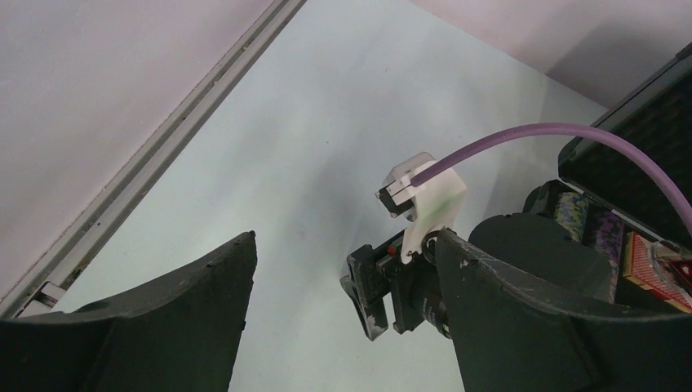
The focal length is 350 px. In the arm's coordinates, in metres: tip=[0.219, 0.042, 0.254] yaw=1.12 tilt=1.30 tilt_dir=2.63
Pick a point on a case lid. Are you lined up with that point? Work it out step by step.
Case lid: pixel (649, 120)
Spot straight below the gripper: (298, 310)
Offset right in the image ≈ 0.348 m
Offset up in the image ≈ 0.180 m
Image right, in the arm's axes = (cos(yaw), sin(yaw)) = (cos(1.12), sin(1.12)) = (0.436, 0.900)
Image up, in the arm's axes = (-sin(yaw), cos(yaw)) = (-0.900, 0.436)
Move = offset right × image right + offset up × image up = 0.348 × (0.436, 0.900) + 0.180 × (-0.900, 0.436) = (-0.010, 0.392) m
Target = tip + move = (0.219, 0.042) + (-0.010, 0.392) = (0.209, 0.434) m
Distance to move = √((-0.010)² + 0.392²) = 0.392 m
Lined up (within 0.02 m)? 0.392 ≥ 0.02, so no
